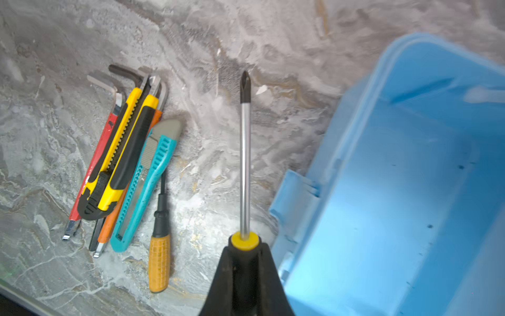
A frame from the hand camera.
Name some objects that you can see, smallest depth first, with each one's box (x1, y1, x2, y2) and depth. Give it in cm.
1. yellow utility knife: [78, 75, 161, 220], 18.3 cm
2. teal utility knife: [110, 119, 182, 252], 18.4 cm
3. wooden handle screwdriver: [148, 170, 170, 293], 18.7 cm

